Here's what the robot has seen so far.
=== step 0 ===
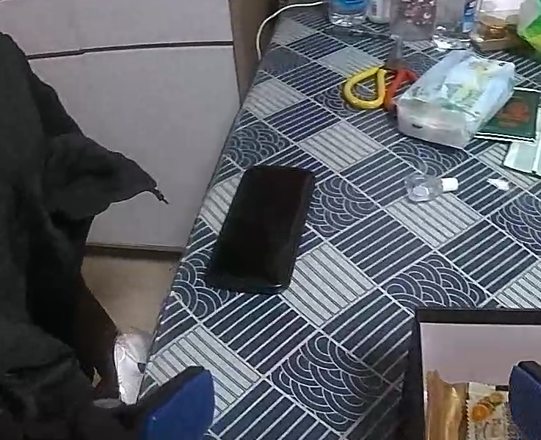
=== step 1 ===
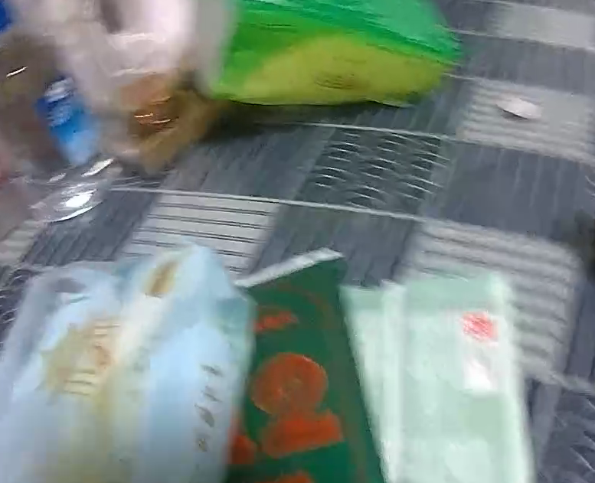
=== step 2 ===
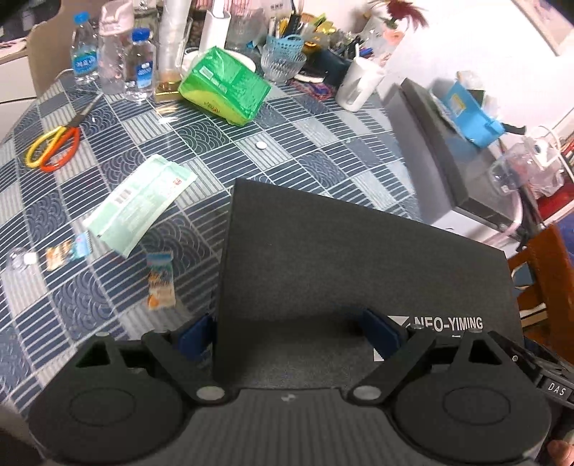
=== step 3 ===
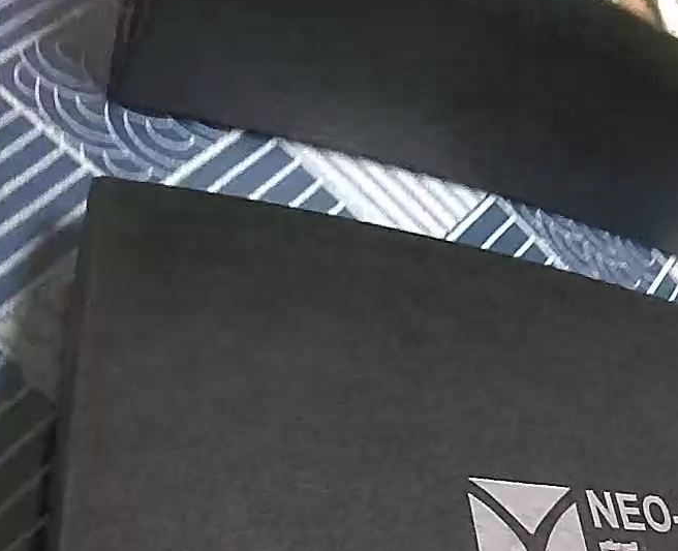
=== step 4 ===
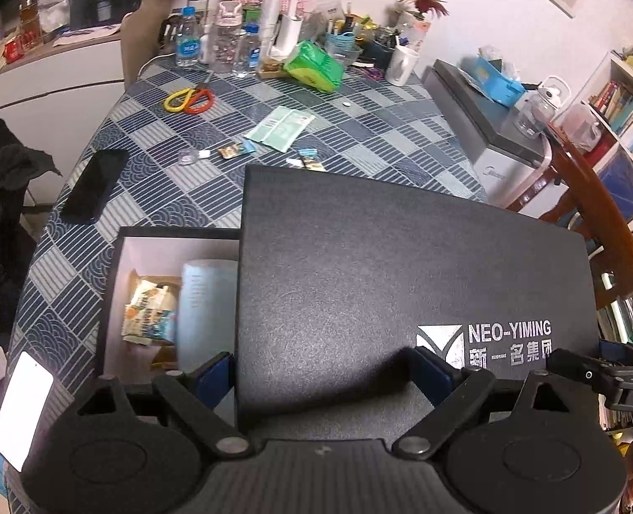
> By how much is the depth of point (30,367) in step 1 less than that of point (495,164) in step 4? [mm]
678 mm
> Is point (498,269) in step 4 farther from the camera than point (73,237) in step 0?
no
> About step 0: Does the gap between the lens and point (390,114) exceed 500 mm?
yes
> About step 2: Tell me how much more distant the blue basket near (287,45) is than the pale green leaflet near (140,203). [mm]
201 mm
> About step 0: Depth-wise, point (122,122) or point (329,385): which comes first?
point (329,385)
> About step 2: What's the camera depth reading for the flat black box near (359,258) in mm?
166 mm
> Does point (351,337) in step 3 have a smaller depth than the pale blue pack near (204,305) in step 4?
yes
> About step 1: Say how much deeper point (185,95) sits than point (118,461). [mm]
190 mm
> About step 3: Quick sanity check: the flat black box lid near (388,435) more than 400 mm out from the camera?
no
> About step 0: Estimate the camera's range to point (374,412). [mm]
403 mm
